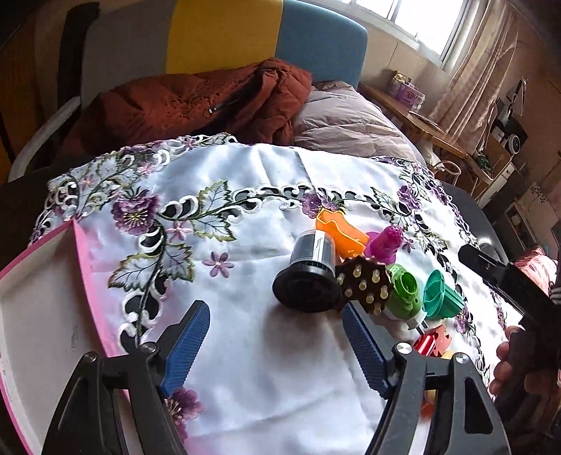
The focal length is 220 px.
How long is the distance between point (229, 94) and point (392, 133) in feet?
1.47

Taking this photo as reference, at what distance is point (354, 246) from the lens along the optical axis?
236 millimetres

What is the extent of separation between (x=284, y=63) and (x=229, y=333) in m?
0.71

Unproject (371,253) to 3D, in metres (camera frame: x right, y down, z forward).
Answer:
(0.116, 0.032, 0.264)

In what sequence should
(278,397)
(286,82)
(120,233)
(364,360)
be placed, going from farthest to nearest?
(286,82) > (120,233) > (278,397) > (364,360)

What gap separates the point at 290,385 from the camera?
0.15 metres

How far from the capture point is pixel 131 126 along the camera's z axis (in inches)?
15.08

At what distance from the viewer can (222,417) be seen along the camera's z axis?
0.390 feet

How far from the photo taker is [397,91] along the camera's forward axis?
966mm

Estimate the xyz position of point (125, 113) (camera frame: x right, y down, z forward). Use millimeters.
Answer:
(-379, -293, 398)

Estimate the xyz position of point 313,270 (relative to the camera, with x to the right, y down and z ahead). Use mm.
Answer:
(25, 33, 166)

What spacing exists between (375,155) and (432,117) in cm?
116.8

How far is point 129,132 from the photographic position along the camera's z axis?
38.1 centimetres

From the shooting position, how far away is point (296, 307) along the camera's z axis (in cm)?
19.2

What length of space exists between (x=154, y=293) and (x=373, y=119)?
0.62m

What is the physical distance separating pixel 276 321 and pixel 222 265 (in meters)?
0.07

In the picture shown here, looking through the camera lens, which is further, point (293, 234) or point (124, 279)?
point (293, 234)

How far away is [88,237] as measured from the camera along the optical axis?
17.7 centimetres

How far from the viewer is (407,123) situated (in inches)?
29.39

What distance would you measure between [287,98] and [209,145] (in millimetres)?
297

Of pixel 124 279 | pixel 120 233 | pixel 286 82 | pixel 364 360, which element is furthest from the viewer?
pixel 286 82

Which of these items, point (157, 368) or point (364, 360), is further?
point (364, 360)

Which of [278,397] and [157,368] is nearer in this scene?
[157,368]
